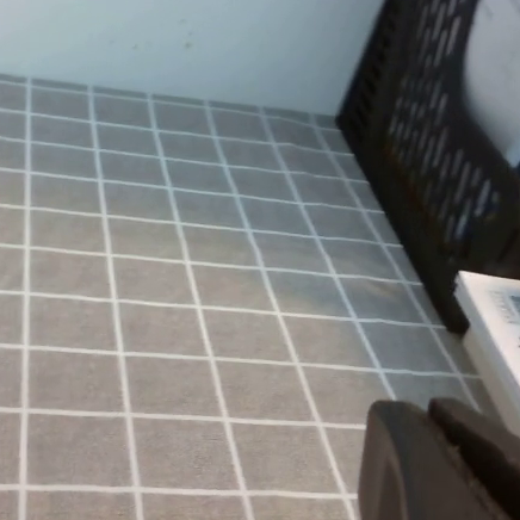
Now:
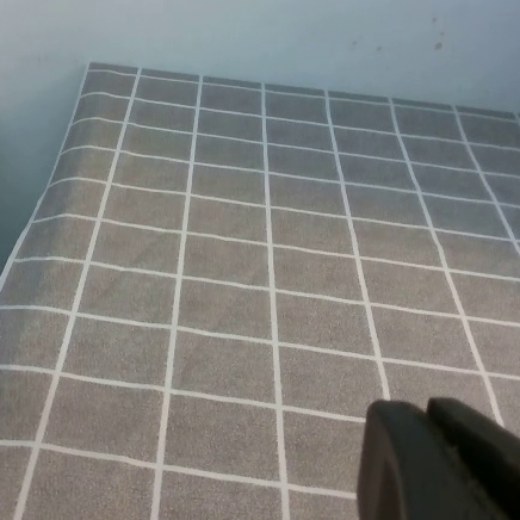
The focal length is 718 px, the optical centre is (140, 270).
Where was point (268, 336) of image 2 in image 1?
[20, 341]
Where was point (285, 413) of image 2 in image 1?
[30, 415]
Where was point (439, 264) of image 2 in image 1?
[182, 257]
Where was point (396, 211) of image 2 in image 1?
[148, 207]
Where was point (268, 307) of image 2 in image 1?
[22, 311]
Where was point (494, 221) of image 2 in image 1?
[233, 212]
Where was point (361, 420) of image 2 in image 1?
[103, 414]
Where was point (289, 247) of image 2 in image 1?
[45, 249]
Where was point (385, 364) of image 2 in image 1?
[126, 358]
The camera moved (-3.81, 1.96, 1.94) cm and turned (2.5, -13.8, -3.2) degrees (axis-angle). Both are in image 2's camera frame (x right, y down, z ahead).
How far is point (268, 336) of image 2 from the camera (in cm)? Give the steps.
Match in image 1: (20, 341)
Lens distortion: small
With the camera's turn undone = (20, 341) rotated by (-2.5, 13.8, 3.2) degrees = (189, 370)
Parallax in x = 189 - 268 = -79 px
Pixels from centre = 189 - 140 = 49 px
Depth = (focal length × move right - pixels from centre × move ahead) / parallax = (718 × (-3.81) - 49 × 1.94) / (-79) = (-2735.58 - 95.06) / (-79) = -2830.64 / (-79) = 35.8 cm
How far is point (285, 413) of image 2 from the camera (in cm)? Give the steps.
Match in image 1: (30, 415)
Lens distortion: small
With the camera's turn undone = (30, 415) rotated by (-2.5, 13.8, 3.2) degrees = (195, 445)
Parallax in x = 195 - 285 = -90 px
Pixels from centre = 195 - 140 = 55 px
Depth = (focal length × move right - pixels from centre × move ahead) / parallax = (718 × (-3.81) - 55 × 1.94) / (-90) = (-2735.58 - 106.7) / (-90) = -2842.28 / (-90) = 31.6 cm
